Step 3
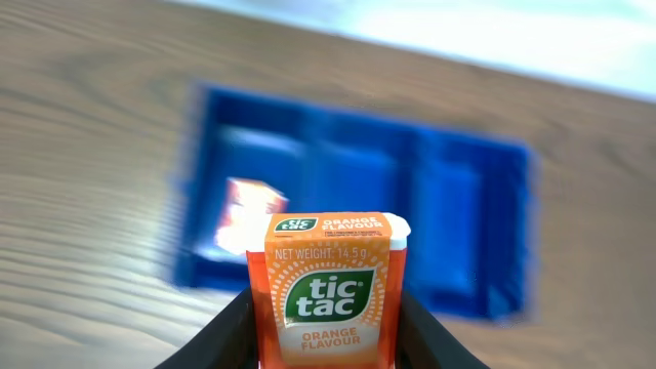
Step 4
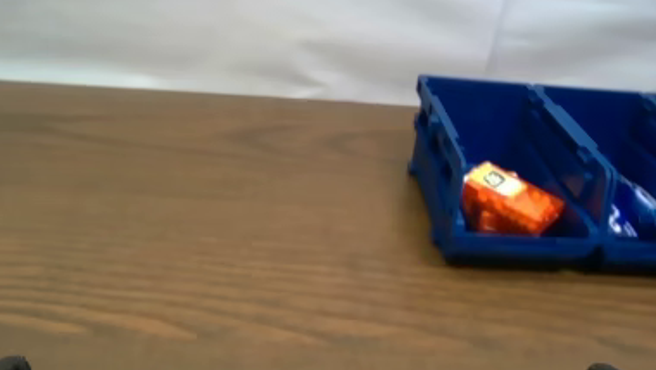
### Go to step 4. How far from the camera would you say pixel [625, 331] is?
Approx. 35.7 centimeters

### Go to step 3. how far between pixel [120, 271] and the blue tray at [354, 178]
Approx. 23.9 centimeters

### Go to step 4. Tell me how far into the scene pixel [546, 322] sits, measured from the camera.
Approx. 35.5 centimeters

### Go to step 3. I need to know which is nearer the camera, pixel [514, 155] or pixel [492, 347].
Pixel [514, 155]

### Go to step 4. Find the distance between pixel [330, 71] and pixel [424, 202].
Approx. 19.5 centimeters

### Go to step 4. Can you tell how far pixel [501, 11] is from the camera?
Approx. 55.8 centimeters

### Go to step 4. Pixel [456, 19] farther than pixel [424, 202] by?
Approx. 10.0 centimeters

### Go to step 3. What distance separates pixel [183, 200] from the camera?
Approx. 26.4 centimeters

